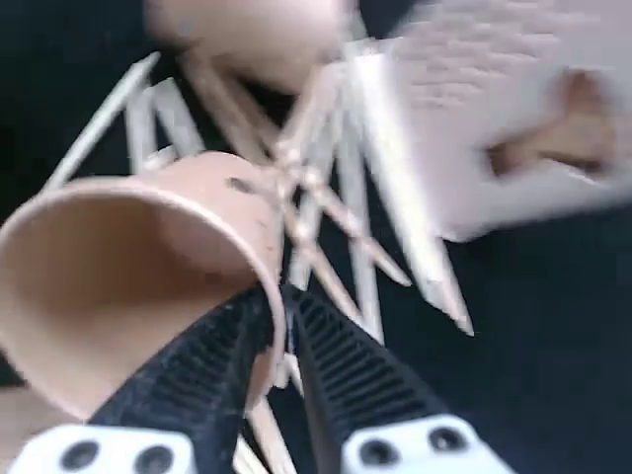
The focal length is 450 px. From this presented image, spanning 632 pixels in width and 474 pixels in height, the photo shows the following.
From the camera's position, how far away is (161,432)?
0.262 feet

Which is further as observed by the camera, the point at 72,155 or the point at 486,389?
the point at 486,389

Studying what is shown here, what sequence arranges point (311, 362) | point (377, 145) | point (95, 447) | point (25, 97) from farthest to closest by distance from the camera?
point (377, 145) → point (25, 97) → point (311, 362) → point (95, 447)

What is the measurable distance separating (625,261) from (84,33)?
40.4cm

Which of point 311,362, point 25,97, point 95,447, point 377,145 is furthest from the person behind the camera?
point 377,145

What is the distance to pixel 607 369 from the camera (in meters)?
0.327

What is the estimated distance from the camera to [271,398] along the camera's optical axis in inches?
9.78

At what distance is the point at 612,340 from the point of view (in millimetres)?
333

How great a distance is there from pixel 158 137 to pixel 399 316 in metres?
0.178

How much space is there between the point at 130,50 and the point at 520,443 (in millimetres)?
341

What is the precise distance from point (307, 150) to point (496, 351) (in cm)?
18.1

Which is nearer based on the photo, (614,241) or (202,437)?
(202,437)

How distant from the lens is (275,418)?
248 millimetres

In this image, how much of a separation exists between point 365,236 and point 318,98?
0.301ft

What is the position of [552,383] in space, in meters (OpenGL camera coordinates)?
(0.166, -0.105, -0.309)

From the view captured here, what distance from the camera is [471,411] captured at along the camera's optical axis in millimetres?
287

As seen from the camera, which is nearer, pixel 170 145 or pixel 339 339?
pixel 339 339

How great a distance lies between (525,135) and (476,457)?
185 mm

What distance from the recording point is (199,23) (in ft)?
0.731

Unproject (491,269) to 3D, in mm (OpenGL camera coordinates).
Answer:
(123, -27, -306)

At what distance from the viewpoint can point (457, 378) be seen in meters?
0.287

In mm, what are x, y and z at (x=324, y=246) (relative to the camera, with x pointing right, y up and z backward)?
(9, -10, -271)

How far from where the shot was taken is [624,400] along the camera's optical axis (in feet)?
1.076
